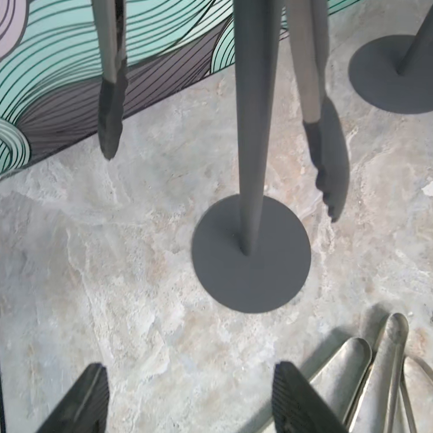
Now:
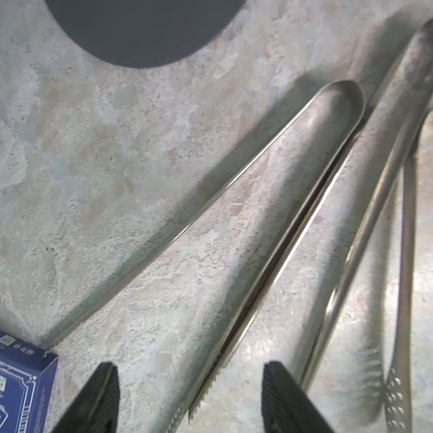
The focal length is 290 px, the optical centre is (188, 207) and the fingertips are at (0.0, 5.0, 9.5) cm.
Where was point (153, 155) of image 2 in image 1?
[252, 364]
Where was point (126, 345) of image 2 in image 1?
out of view
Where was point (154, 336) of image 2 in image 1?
out of view
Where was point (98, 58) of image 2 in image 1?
[221, 304]
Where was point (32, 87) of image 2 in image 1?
[180, 314]
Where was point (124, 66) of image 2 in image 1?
[236, 310]
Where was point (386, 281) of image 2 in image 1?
out of view
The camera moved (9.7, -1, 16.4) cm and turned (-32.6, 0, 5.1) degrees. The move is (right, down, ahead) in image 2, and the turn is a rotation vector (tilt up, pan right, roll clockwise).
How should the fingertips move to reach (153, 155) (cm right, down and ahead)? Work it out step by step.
Same point in image 1: (252, 364)
Lens distortion: small
With the camera's turn undone = (252, 364) rotated by (32.6, 0, -5.1) degrees = (250, 181)
Shift in x = 250 − 153 = 97 px
Pixels from centre = 250 − 188 = 62 px
Depth = (focal length × move right − pixels from centre × move ahead) ÷ shift = (290 × 9.7 − 62 × 16.4) ÷ 97 = (2813 − 1016.8) ÷ 97 = 1796.2 ÷ 97 = 18.5 cm
Right of the camera ≈ -2.2 cm
Down from the camera ≈ -3.1 cm
Offset = (right, down, depth) − fingertips = (-2.2, -3.1, 18.5) − (0.0, 5.0, 9.5) = (-2.2, -8.1, 9.0) cm
Between the fingers? no
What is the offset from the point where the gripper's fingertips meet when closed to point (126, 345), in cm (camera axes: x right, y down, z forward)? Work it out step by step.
Same point in image 1: out of view, so can't triangulate
Estimated depth ≈ 20.2 cm
Right of the camera ≈ -4.3 cm
Down from the camera ≈ 9.0 cm
Offset = (right, down, depth) − fingertips = (-4.3, 9.0, 20.2) − (0.0, 5.0, 9.5) = (-4.3, 4.0, 10.7) cm
Between the fingers? no
